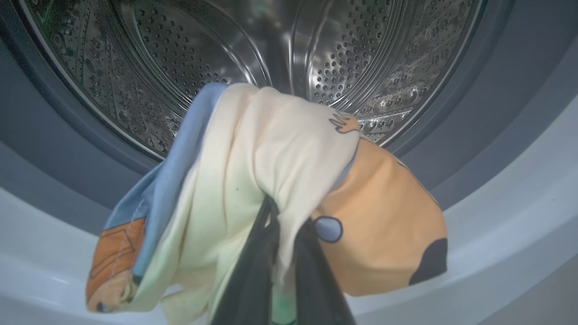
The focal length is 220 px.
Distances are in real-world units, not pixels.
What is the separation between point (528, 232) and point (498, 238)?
0.019 meters

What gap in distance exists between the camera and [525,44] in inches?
3.78

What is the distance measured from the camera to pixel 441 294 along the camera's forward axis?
0.603ft

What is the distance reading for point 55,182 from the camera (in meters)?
0.128

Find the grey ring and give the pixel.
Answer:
(497, 113)

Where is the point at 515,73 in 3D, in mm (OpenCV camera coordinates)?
(112, -41, 103)

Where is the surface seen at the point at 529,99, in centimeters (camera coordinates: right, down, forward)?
(11.6, -2.7, 10.0)

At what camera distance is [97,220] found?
0.139 metres

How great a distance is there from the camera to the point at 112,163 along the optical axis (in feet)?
0.575

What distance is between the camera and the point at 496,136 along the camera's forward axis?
0.371 ft

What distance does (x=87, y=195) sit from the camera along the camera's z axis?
142mm

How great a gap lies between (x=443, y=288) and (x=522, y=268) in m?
0.062

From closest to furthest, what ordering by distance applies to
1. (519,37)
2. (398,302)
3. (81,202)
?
(519,37)
(81,202)
(398,302)

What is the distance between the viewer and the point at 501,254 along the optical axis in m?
0.160

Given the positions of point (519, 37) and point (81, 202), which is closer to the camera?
point (519, 37)

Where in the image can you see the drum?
(180, 67)

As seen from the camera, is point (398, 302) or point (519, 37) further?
point (398, 302)

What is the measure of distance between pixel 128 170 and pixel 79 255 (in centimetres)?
6.9

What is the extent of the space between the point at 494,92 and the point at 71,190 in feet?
0.831
